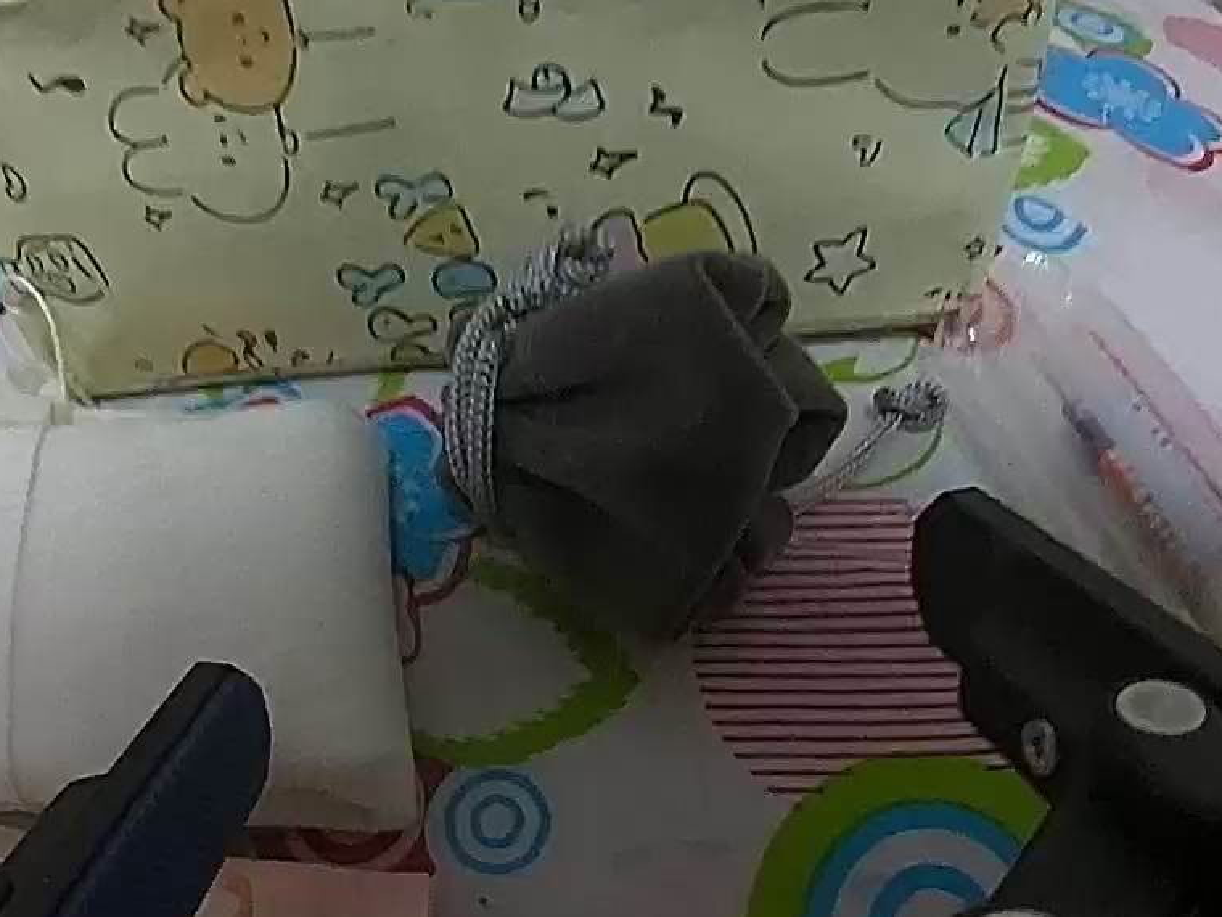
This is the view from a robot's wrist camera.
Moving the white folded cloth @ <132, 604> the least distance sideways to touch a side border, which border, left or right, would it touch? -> left
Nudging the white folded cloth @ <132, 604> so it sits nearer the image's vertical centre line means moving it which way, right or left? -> right
